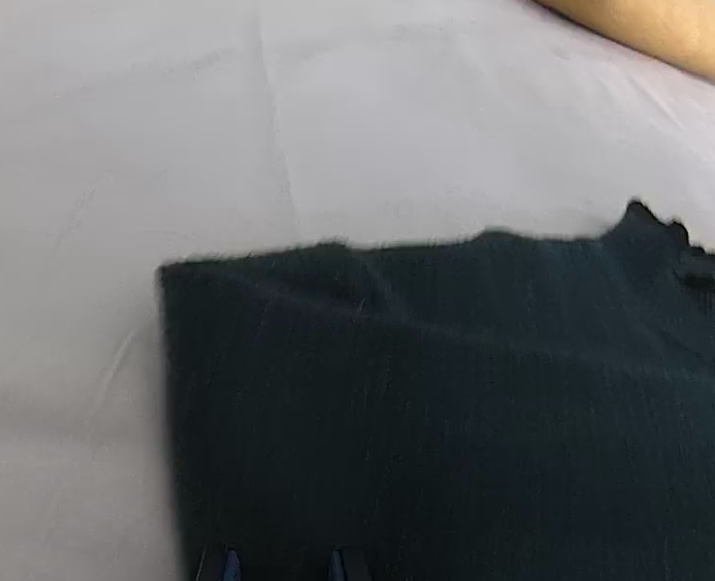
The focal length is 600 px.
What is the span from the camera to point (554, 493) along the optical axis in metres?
0.15

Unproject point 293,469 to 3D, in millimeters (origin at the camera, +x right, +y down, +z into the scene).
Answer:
(-15, 44, 141)

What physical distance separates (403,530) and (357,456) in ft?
0.07

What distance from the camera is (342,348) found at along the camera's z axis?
0.17 meters

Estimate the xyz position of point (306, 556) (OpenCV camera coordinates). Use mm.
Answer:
(-11, 60, 126)

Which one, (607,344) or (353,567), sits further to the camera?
(607,344)

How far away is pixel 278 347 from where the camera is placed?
0.16 m

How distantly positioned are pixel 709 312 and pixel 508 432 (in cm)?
14.8

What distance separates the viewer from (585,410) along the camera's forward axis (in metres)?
0.17

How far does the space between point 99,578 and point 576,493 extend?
0.13 metres

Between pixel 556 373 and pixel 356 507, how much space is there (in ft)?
0.27

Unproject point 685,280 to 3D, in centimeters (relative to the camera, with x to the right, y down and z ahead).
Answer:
(15.5, -1.2, 25.3)

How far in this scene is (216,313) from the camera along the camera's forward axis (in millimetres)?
170

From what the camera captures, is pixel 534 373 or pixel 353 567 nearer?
pixel 353 567

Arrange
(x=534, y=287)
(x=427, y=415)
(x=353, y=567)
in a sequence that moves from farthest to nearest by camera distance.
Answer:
(x=534, y=287) → (x=427, y=415) → (x=353, y=567)

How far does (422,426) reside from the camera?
6.05 inches

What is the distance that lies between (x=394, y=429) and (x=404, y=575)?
0.127ft

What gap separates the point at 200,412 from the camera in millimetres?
150

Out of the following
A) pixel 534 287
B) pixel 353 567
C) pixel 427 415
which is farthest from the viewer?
pixel 534 287

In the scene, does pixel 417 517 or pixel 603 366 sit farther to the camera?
pixel 603 366

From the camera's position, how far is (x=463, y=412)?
16.0cm

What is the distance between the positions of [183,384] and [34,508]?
5.3 cm

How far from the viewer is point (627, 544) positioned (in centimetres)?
14.4
